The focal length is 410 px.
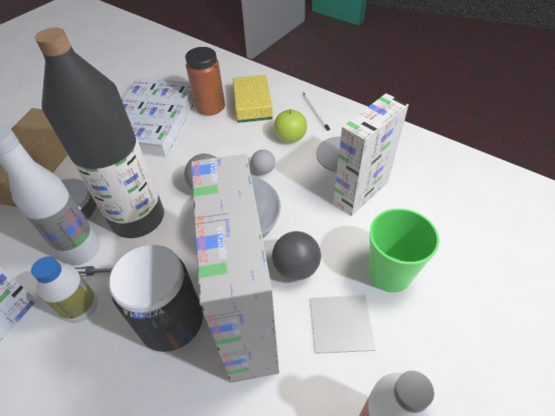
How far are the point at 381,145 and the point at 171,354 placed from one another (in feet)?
1.31

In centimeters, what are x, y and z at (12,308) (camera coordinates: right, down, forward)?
(-35.1, 13.3, 54.8)

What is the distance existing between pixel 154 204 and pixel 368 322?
14.08 inches

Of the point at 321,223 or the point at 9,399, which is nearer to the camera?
the point at 9,399

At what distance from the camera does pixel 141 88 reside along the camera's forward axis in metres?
0.84

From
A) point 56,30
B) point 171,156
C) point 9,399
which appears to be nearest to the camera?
point 56,30

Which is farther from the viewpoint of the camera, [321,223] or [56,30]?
[321,223]

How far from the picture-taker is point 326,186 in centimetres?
70.3

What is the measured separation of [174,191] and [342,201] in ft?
0.94

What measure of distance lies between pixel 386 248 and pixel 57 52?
18.69 inches

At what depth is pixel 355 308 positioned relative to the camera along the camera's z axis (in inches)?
22.01

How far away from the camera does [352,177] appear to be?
0.60m

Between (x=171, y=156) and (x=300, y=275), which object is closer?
(x=300, y=275)

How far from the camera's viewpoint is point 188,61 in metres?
0.74

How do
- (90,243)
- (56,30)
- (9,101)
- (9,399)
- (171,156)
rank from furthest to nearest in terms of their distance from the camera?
(9,101) → (171,156) → (90,243) → (9,399) → (56,30)

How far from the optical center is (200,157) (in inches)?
26.04

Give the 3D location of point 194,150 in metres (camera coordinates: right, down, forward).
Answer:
(-0.154, -0.107, 0.770)

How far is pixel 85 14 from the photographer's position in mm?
1124

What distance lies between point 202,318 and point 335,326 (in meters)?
0.18

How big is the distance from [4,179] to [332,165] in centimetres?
53.1

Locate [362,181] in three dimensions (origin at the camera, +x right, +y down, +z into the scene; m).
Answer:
(0.126, -0.039, 0.611)

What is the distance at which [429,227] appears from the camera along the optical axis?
20.89 inches

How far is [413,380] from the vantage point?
1.125 ft
